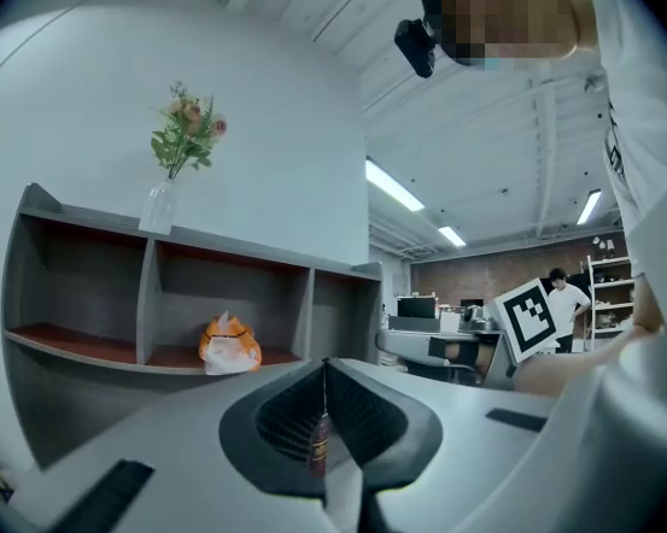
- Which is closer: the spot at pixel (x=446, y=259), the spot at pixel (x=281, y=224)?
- the spot at pixel (x=281, y=224)
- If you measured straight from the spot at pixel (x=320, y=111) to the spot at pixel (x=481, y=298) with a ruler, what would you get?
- approx. 4457 millimetres
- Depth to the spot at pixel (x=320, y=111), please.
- approx. 696 millimetres
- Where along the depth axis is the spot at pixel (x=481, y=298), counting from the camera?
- approx. 3336 millimetres
